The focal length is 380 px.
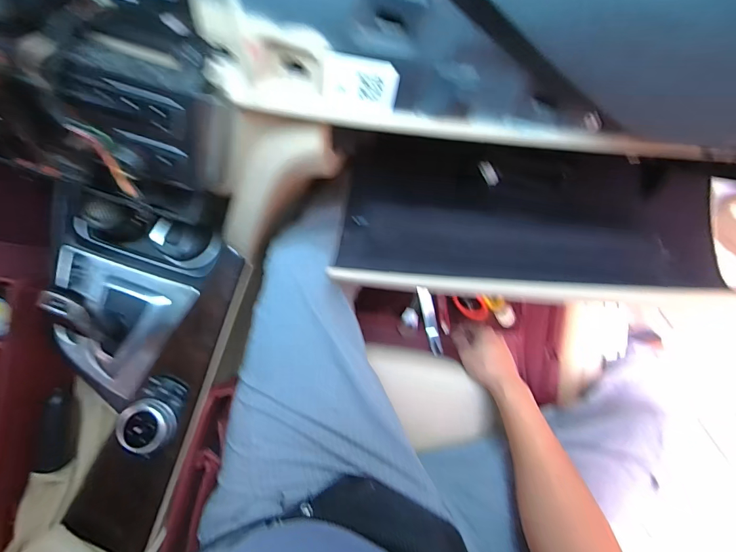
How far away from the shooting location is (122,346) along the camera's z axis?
0.504 metres

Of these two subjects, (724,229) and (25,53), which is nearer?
(25,53)

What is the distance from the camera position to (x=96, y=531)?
46.5cm

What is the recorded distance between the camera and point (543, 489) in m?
0.461

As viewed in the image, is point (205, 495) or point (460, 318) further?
point (460, 318)

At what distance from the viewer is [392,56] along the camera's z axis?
0.247m

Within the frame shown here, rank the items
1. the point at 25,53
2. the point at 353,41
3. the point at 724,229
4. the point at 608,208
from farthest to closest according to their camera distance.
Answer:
the point at 724,229, the point at 608,208, the point at 25,53, the point at 353,41

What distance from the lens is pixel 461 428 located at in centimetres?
60.1

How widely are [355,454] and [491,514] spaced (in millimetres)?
199

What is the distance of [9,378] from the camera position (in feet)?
1.571

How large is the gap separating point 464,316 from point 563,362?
0.688 ft

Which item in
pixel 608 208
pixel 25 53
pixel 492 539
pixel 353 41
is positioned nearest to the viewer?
pixel 353 41

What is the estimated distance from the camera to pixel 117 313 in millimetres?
502

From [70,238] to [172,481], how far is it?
352mm

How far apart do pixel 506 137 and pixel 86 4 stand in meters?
0.329

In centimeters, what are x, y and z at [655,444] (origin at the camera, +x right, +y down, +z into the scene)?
(38.0, 22.2, 50.0)

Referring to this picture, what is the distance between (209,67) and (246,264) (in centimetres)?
26.8

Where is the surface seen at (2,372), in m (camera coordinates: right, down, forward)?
(-0.456, 0.120, 0.472)

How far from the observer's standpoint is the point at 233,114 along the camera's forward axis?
0.965 ft

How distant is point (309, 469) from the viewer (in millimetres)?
469

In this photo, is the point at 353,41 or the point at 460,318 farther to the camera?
the point at 460,318

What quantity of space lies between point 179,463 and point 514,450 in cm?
44.1

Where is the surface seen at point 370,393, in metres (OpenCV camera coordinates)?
(0.004, 0.154, 0.498)
